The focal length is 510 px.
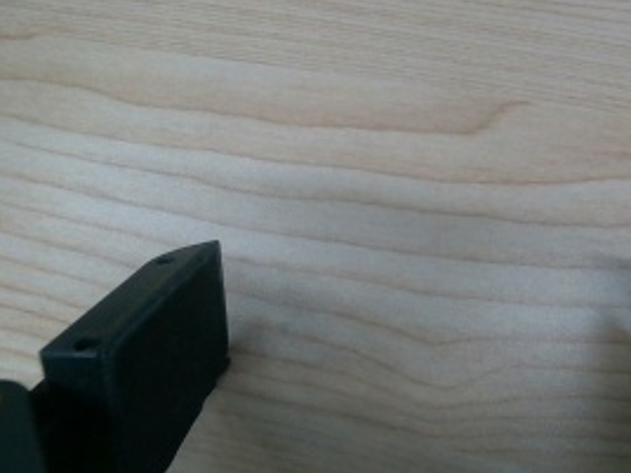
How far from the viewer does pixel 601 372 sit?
0.301 feet

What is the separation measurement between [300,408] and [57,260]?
6.3 cm

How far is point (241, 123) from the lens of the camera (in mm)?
132

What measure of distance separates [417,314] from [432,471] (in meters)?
0.030

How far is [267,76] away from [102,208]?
0.053 m

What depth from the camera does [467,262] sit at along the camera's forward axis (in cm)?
10.6

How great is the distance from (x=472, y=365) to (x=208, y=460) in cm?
5.2

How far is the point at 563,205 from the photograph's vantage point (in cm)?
11.0

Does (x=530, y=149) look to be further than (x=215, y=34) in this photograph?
No

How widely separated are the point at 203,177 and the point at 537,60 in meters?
0.092

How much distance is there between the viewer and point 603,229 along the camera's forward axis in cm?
10.6

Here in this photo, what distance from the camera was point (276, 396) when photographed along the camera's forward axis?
0.099 meters

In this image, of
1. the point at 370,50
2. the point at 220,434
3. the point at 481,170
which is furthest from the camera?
the point at 370,50

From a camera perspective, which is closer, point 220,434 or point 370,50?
point 220,434

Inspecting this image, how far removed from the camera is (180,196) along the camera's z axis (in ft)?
0.406

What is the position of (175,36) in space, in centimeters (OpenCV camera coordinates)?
(-3.9, -5.6, 15.1)

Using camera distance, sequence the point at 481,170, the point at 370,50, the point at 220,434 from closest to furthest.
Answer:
the point at 220,434 → the point at 481,170 → the point at 370,50

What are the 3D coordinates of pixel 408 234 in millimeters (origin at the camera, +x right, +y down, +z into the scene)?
(21, -1, 112)

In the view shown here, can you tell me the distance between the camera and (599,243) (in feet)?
0.343

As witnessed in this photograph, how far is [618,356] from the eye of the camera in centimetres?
9.3

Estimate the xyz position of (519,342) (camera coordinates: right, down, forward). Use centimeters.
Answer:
(4.0, 2.1, 9.7)

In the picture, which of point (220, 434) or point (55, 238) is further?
point (55, 238)

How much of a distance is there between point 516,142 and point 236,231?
70 mm
